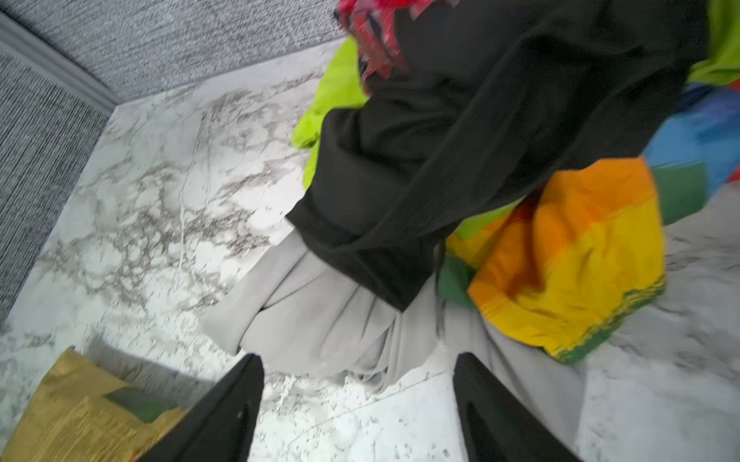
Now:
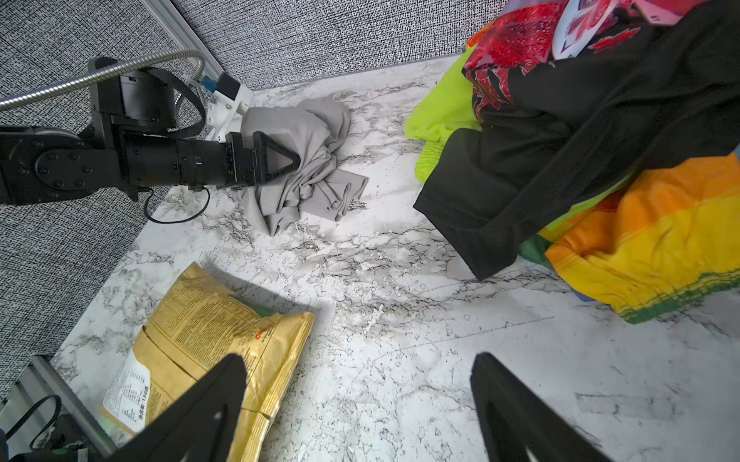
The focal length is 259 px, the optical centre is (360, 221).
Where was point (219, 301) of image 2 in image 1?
[87, 412]
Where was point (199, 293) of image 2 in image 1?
[63, 404]
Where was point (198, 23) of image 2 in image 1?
[33, 21]
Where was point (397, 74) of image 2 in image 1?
[294, 63]
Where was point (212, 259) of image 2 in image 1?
[100, 333]
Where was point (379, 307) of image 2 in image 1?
[291, 373]
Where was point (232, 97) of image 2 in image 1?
moved
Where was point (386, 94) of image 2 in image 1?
[283, 91]
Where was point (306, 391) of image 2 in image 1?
out of view
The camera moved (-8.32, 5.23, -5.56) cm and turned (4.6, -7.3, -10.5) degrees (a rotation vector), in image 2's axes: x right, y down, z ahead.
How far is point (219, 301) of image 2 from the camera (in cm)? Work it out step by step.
In image 1: (87, 412)
Lens distortion: small, but non-square pixels can throw off triangulation
Estimated depth ≈ 32.9 cm
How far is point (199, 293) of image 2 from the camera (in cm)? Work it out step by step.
In image 1: (63, 404)
Lens distortion: small, but non-square pixels can throw off triangulation
Estimated depth ≈ 34.6 cm
